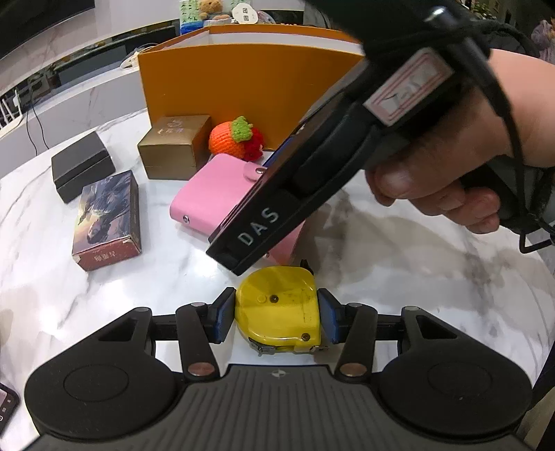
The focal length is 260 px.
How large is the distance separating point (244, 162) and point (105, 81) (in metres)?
1.13

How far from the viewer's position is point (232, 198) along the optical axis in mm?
182

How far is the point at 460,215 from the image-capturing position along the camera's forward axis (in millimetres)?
105

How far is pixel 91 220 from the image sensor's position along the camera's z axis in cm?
17.0

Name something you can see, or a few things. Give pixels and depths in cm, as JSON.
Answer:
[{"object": "yellow tape measure", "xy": [279, 307], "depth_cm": 13.2}]

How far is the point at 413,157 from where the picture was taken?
0.278 feet

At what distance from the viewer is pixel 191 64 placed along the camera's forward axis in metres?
0.20

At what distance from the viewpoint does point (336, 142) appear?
7.1 cm

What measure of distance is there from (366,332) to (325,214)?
5.67 inches

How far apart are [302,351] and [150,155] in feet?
0.68

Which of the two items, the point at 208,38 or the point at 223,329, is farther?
the point at 208,38

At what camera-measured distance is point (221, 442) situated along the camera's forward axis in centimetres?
3.6

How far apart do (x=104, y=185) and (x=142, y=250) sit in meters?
0.08

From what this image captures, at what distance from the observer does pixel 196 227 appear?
18.2cm

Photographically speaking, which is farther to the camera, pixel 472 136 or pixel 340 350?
pixel 340 350

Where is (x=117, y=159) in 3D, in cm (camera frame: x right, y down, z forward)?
(-19.4, -8.8, 25.9)

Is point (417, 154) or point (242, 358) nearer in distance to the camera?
point (417, 154)

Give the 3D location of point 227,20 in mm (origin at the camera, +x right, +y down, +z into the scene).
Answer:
(-246, -1029, 928)
